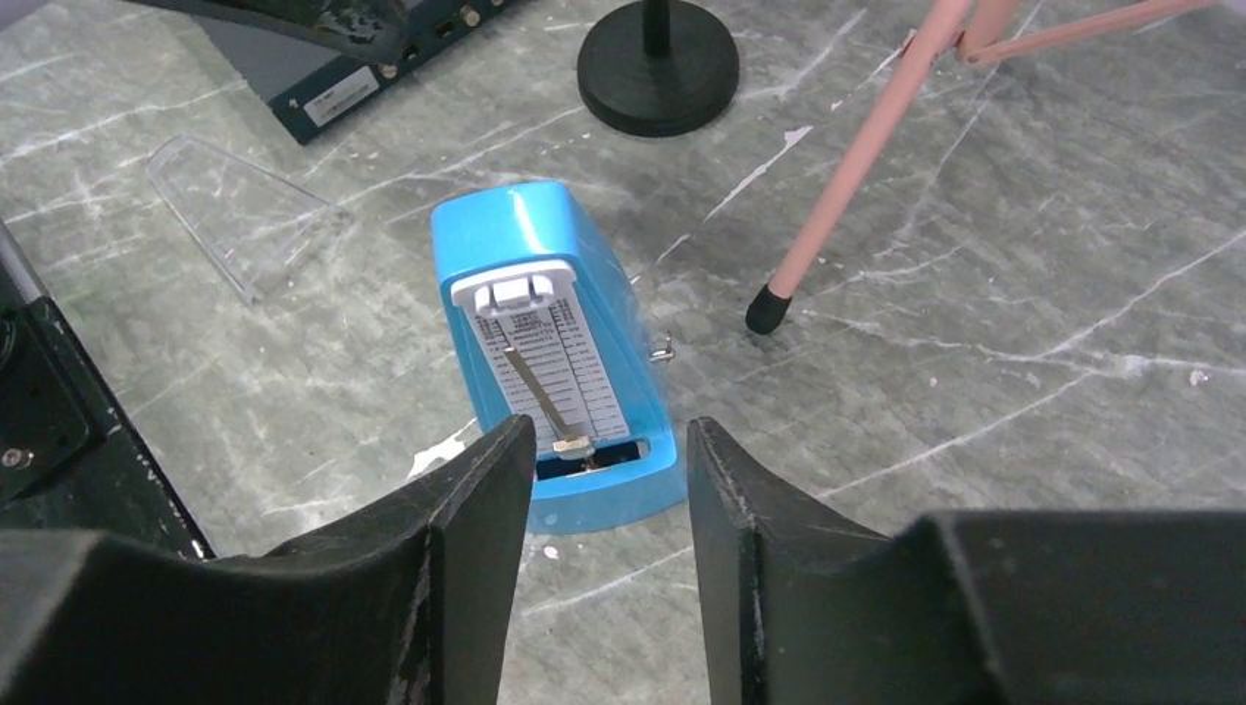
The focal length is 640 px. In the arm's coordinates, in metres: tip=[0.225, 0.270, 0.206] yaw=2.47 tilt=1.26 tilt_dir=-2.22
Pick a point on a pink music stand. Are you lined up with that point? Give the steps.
Pink music stand: at (941, 35)
Going straight down, the gripper lands at: (653, 530)
Offset right in the picture ≈ 0.129 m
Offset up in the picture ≈ 0.182 m
Picture right, in the arm's axes = (cos(yaw), sin(yaw)) = (cos(2.47), sin(2.47)) = (-0.783, 0.622)
Picture up, in the arm's axes = (-sin(yaw), cos(yaw)) = (-0.622, -0.783)
Move = offset right · picture right + offset up · picture up = 0.129 · (-0.783, 0.622) + 0.182 · (-0.622, -0.783) = (-0.214, -0.062) m
Goal = tip + move = (0.225, 0.270) + (-0.214, -0.062) = (0.011, 0.208) m
Distance to move = √((-0.214)² + (-0.062)²) = 0.223 m
Lined up (within 0.02 m)? 0.223 ≥ 0.02, so no
